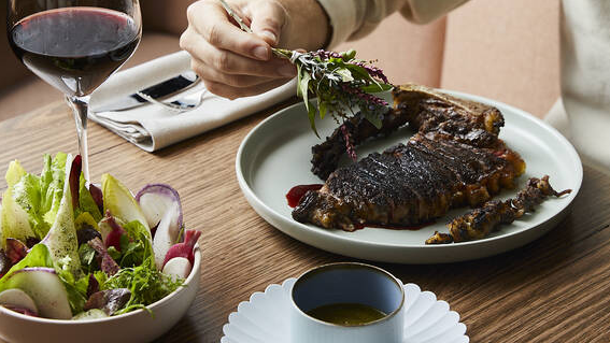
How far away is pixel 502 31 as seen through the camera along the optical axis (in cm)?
241

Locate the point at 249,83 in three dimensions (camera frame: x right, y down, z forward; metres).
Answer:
(-0.10, -0.15, 1.31)

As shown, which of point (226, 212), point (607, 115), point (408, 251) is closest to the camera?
point (408, 251)

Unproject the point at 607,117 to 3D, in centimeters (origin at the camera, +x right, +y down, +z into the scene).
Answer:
(61, -11, 150)

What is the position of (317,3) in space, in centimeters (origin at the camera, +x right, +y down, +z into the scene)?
(3, -34, 152)

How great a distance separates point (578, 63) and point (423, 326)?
907 millimetres

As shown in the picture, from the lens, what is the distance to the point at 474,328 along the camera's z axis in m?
0.88

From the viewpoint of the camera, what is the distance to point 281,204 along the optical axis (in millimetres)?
1127

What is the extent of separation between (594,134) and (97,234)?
1061 mm

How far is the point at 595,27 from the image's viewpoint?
1.46m

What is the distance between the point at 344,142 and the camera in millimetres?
1236

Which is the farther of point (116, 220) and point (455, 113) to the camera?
point (455, 113)

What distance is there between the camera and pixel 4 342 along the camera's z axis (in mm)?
848

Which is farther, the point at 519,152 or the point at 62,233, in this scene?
the point at 519,152

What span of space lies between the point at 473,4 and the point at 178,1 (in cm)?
105

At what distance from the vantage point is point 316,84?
1078mm

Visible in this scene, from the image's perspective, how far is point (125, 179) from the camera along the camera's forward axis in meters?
1.20

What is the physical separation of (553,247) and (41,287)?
0.66 meters

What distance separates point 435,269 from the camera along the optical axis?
0.98m

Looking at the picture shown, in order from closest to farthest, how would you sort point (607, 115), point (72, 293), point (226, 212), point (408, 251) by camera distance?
point (72, 293)
point (408, 251)
point (226, 212)
point (607, 115)

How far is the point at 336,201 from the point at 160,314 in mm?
351

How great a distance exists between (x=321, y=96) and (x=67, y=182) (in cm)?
38
